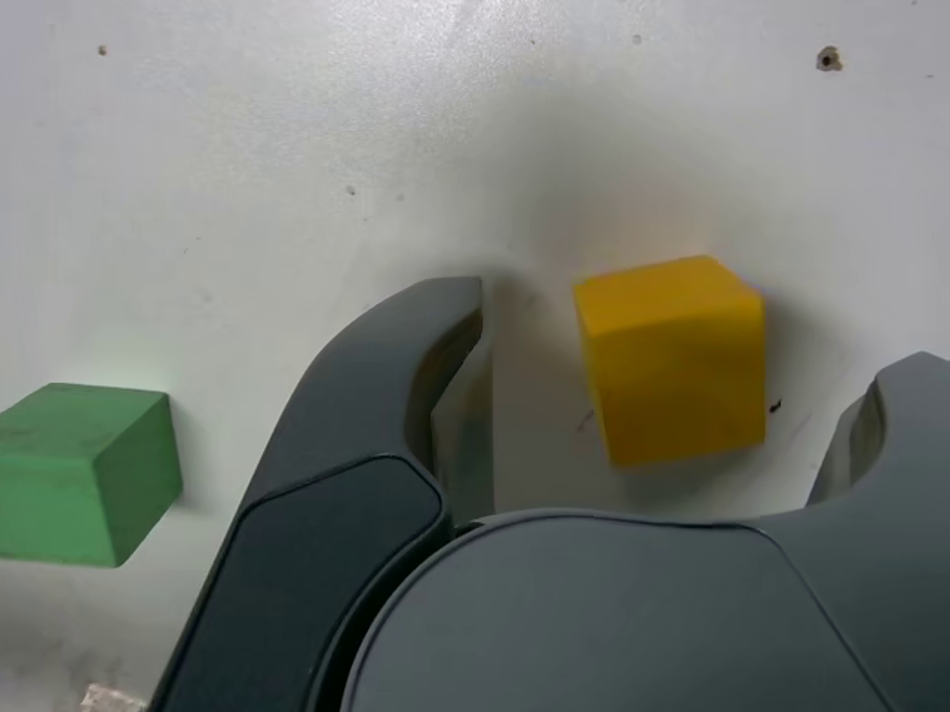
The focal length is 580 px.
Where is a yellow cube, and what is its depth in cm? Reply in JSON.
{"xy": [674, 361], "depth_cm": 13.1}
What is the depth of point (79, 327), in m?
0.180
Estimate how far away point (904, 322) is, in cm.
16.4
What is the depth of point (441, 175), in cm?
15.4
